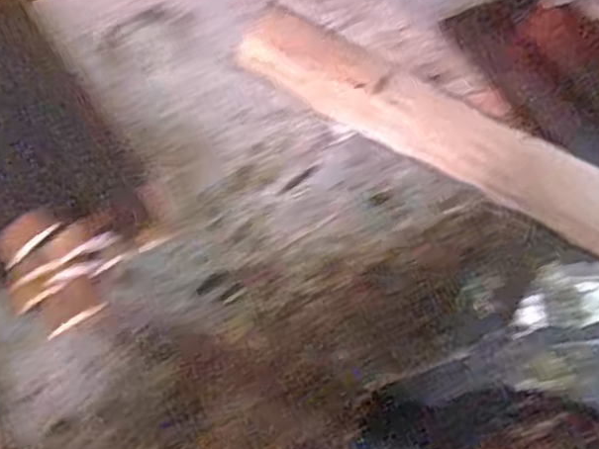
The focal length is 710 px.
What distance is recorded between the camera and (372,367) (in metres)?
0.505

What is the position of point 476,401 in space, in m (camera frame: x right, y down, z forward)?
(0.120, 0.120, 0.486)

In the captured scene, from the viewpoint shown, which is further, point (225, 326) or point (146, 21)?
point (146, 21)

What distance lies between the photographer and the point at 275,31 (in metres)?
0.381

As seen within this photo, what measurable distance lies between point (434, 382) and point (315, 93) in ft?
0.760

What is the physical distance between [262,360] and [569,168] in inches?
10.24

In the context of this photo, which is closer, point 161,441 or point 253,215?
point 161,441

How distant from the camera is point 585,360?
1.612 ft

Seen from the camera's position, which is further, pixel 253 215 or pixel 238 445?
pixel 253 215

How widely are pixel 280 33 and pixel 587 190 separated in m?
0.180

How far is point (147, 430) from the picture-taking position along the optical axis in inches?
19.38

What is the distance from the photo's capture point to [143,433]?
19.32 inches

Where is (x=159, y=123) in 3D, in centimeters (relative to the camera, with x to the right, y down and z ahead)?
(-13.0, -9.4, 65.5)

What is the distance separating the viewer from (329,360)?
0.512 metres

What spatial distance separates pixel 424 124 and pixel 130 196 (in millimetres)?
315

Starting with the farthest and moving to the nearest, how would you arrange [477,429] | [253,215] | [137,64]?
[137,64] → [253,215] → [477,429]

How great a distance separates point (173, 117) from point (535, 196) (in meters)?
0.388

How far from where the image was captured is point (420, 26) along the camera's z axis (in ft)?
2.293

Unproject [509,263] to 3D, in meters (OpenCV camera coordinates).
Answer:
(0.157, 0.029, 0.534)

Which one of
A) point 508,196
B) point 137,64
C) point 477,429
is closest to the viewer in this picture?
point 508,196

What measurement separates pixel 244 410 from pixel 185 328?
7.9 centimetres

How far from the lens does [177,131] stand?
2.126 ft

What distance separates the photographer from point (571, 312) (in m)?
0.512
